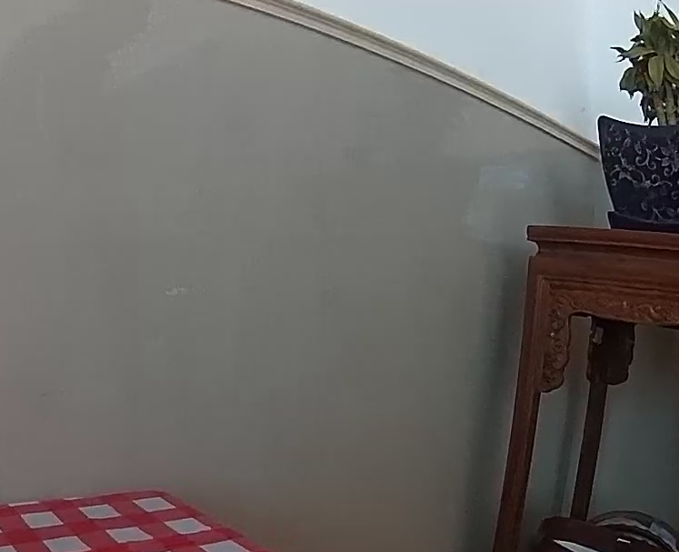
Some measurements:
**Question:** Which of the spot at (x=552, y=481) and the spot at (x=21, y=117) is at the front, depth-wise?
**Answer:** The spot at (x=21, y=117)

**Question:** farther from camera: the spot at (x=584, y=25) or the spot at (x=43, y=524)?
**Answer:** The spot at (x=584, y=25)

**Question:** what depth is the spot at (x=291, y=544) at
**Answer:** Roughly 76.1 centimeters

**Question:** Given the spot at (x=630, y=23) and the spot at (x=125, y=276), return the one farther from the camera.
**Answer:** The spot at (x=630, y=23)

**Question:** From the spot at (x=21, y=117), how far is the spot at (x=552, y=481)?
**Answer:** Roughly 99.0 centimeters

